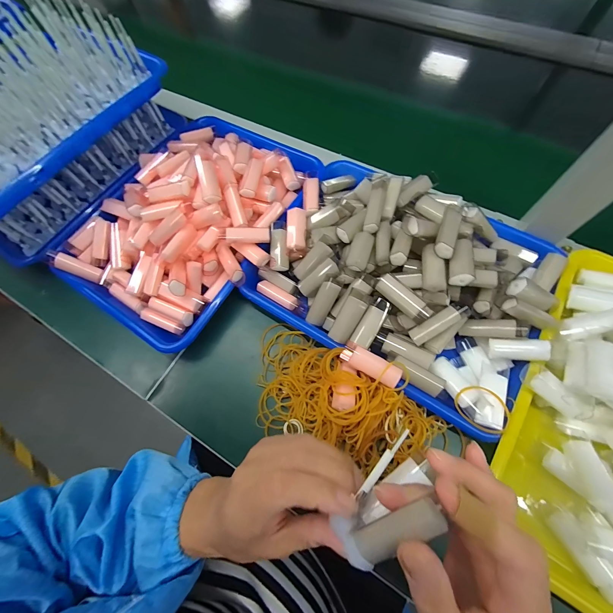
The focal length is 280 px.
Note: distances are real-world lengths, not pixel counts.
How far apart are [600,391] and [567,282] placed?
130mm

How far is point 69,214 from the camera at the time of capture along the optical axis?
41.8cm

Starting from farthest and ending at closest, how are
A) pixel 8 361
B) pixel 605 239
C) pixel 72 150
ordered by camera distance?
pixel 605 239
pixel 8 361
pixel 72 150

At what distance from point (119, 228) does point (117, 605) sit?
376mm

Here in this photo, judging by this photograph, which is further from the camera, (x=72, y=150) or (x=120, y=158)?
(x=120, y=158)

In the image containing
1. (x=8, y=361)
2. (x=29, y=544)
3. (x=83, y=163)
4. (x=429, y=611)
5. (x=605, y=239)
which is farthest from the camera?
(x=605, y=239)

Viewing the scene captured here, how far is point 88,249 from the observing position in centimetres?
37.5

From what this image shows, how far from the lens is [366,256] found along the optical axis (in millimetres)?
310

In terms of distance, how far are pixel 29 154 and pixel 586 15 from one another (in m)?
1.25

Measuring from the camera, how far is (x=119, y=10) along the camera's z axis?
4.299 feet

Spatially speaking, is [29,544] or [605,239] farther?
[605,239]

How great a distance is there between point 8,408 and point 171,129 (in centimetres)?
165.1

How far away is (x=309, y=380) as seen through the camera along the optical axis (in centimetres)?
30.1

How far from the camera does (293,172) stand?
0.39 meters

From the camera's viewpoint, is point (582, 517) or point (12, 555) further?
point (582, 517)

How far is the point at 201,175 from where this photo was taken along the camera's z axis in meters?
0.33

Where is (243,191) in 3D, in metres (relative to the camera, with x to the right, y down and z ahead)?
(-0.079, -0.143, 0.353)

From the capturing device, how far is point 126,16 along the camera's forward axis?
4.256 ft

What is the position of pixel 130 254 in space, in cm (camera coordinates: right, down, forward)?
(-22.3, -6.6, 35.9)

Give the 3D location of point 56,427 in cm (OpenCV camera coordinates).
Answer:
(-135.7, 65.5, 153.4)

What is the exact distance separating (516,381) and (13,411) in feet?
6.50

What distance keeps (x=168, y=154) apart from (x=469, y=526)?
0.48 metres

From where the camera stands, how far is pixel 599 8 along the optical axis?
2.313ft
